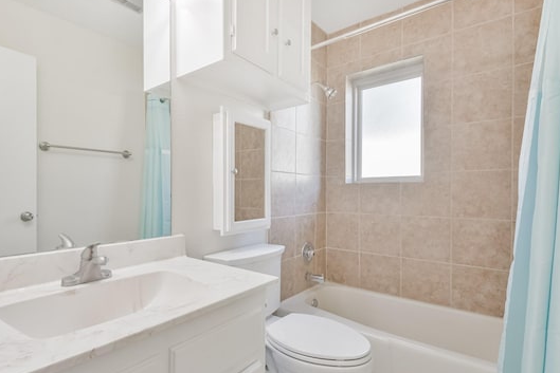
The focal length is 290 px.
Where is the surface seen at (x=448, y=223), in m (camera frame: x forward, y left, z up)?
(1.88, -1.06, -0.24)

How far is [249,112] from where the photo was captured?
1.57 m

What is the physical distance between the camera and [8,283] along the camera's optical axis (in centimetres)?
75

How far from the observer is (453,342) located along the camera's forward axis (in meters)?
1.77

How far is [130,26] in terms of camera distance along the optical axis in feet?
3.68

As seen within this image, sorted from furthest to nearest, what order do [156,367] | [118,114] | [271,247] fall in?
[271,247] > [118,114] > [156,367]

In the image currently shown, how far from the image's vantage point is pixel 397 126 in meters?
2.18

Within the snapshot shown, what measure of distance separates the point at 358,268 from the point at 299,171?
0.86 m

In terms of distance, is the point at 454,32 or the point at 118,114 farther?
the point at 454,32

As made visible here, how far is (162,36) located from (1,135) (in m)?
0.73

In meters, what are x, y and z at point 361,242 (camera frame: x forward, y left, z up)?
(2.16, -0.60, -0.42)

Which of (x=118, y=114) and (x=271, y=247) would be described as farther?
(x=271, y=247)

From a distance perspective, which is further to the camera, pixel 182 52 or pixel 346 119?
pixel 346 119

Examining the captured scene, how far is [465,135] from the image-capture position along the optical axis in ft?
6.09

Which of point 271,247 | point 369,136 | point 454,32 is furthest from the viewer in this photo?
point 369,136

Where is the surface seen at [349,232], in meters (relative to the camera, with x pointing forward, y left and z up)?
(2.22, -0.52, -0.36)

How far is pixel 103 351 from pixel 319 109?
209 centimetres

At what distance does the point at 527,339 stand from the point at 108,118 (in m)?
1.65

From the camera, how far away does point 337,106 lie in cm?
230

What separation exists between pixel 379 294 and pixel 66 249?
189 cm

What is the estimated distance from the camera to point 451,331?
1796 millimetres

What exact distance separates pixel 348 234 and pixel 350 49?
1407 mm

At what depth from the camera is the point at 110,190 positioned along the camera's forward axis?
1.04 meters
